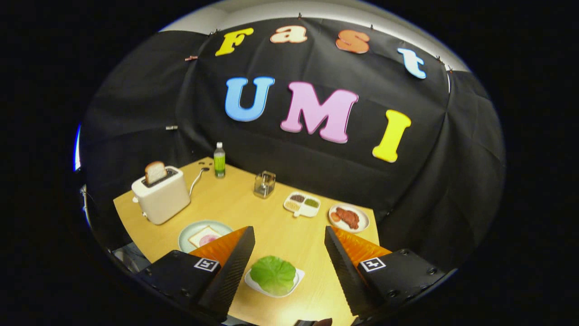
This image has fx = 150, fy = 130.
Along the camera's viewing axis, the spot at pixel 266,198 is 0.682 m out.
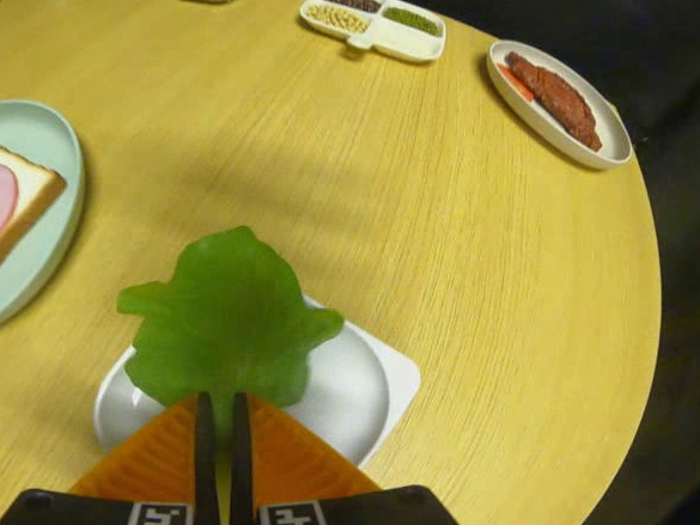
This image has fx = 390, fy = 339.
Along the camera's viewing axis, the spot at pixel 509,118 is 0.346 m out.
